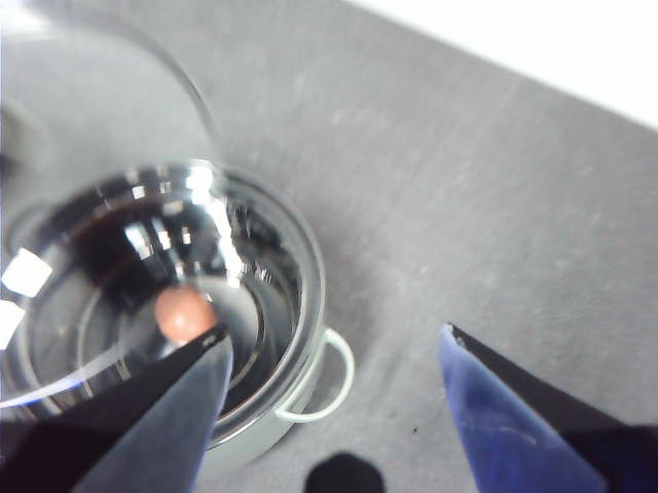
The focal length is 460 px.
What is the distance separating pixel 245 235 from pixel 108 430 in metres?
0.353

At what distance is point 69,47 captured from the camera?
0.660 metres

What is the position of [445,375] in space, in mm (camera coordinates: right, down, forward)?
(29, 35, 125)

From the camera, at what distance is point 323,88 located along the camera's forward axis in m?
0.647

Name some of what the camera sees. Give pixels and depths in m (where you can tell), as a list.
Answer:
- raised lid (113, 113): 0.604 m
- pot (298, 308)

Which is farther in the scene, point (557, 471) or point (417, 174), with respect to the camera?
point (417, 174)

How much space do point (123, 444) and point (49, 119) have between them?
0.645 m

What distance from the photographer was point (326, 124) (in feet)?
2.019

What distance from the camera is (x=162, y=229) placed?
16.66 inches

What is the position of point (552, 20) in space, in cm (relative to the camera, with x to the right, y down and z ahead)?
(27.8, -29.2, 60.2)

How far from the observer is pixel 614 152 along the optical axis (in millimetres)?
613

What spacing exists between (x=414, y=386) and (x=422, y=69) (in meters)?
0.454

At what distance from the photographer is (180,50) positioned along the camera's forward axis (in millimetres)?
668

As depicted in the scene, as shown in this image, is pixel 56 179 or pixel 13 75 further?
pixel 13 75

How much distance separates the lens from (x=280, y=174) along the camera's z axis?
572 millimetres

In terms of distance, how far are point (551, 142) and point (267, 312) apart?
1.432 ft

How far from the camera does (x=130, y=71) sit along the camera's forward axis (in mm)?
643

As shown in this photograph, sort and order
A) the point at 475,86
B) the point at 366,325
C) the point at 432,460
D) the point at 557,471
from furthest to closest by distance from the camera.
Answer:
the point at 475,86
the point at 366,325
the point at 432,460
the point at 557,471
